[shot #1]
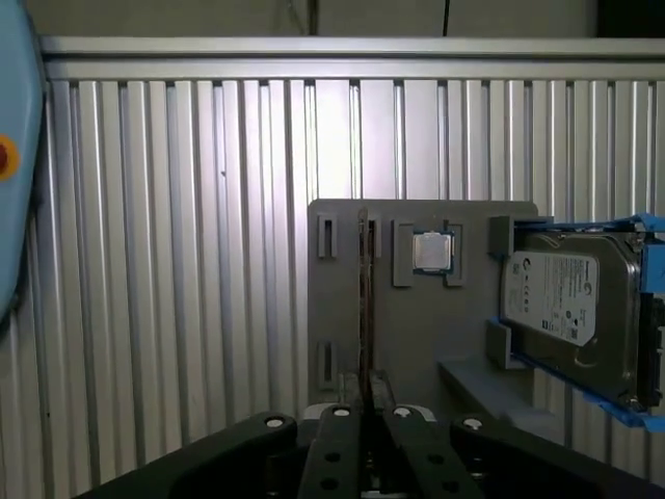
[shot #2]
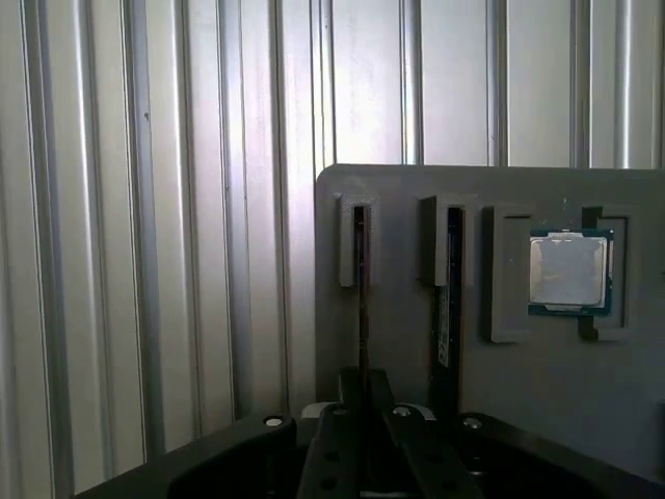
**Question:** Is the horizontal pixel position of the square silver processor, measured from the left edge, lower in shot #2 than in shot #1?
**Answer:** No

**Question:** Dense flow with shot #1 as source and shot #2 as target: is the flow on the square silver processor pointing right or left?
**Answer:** Right

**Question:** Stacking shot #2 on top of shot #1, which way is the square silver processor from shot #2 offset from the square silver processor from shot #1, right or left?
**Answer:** Right

